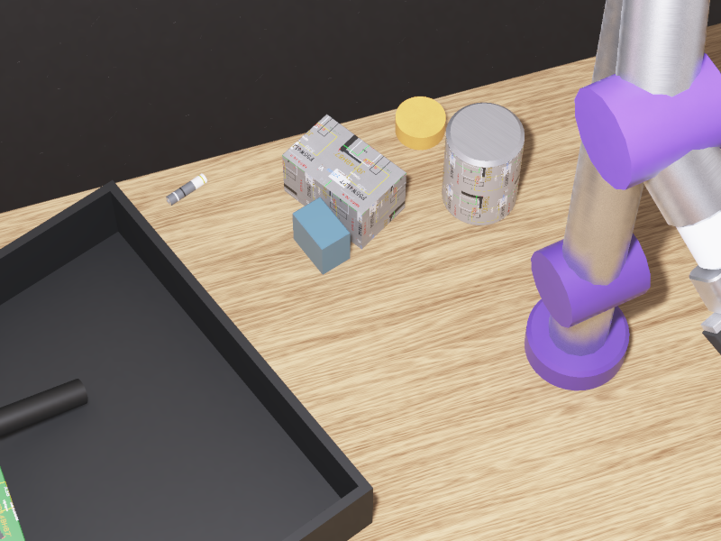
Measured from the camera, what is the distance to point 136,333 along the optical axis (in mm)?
1797

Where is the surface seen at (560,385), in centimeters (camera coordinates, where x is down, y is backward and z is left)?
(10.6, -176.3, -18.5)

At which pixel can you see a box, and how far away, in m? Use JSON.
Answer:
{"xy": [345, 178], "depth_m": 1.812}

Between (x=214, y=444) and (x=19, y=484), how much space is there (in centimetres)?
17.8

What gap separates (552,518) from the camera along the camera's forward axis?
1705mm

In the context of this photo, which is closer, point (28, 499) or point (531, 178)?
point (28, 499)

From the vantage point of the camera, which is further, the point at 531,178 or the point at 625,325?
the point at 531,178

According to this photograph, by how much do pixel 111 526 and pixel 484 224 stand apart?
18.34 inches

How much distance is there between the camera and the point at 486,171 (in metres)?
1.776

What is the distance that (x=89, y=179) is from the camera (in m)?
2.411

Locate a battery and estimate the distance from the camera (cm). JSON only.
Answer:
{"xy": [186, 189], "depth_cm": 187.1}

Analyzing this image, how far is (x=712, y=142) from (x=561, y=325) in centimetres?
45.5

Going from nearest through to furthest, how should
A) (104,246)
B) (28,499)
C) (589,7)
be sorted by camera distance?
(28,499)
(104,246)
(589,7)

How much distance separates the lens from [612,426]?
5.746 feet

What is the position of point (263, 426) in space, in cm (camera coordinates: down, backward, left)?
(14.3, -174.7, 8.9)

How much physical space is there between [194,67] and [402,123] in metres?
0.465

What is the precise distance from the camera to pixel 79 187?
241.9 cm

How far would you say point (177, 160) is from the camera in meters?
2.435

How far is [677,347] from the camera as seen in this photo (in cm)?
179.4
